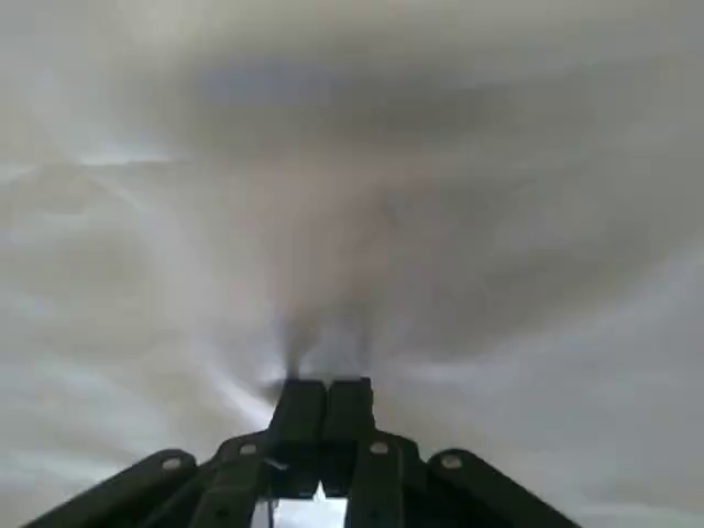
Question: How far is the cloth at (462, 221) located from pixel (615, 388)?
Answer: The estimated distance from pixel (615, 388) to the cloth at (462, 221) is 0.085 m.

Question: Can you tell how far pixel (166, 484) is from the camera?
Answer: The z-distance from the camera to pixel (166, 484) is 0.093 m.

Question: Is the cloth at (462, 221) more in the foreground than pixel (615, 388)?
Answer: yep

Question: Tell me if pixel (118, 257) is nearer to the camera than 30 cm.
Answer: yep

